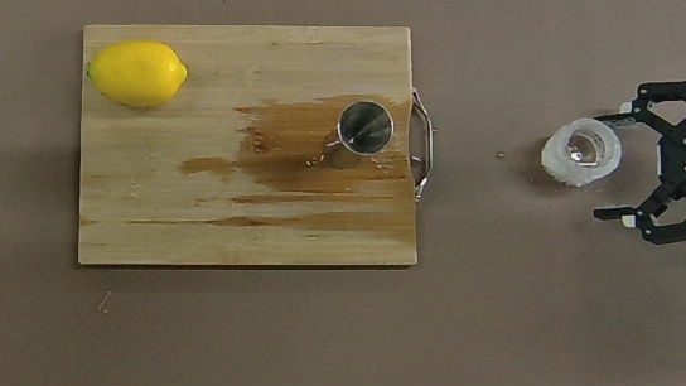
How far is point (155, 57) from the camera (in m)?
0.82
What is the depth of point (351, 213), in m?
0.86
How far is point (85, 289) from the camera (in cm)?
86.1
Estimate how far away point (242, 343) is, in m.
0.86
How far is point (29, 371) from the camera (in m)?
0.85
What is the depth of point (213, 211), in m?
0.86
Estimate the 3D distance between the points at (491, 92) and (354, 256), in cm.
22.4
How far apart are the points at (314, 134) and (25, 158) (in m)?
0.29
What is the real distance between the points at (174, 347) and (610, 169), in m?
0.47
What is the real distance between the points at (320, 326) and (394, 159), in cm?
18.1
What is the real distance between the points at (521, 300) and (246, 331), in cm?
27.6
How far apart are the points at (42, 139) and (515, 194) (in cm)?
48.8
